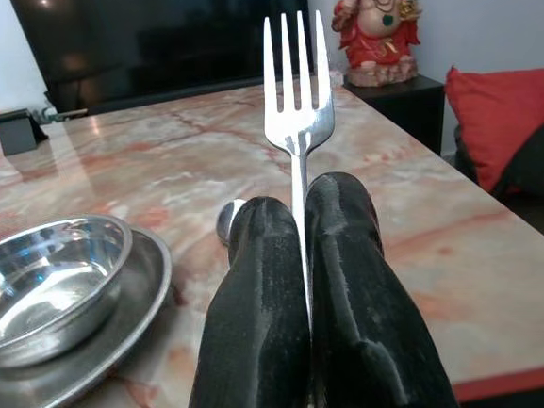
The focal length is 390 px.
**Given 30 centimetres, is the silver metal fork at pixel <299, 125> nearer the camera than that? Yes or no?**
yes

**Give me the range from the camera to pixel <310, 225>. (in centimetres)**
Looks like 8.7 centimetres.

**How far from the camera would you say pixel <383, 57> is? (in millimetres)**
Roughly 1323 millimetres.

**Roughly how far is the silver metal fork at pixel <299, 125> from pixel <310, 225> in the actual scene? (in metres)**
They're about 0.047 metres apart.

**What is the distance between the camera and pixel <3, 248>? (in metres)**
0.294 metres or so.

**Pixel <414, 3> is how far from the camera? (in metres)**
Approximately 1.260 metres.

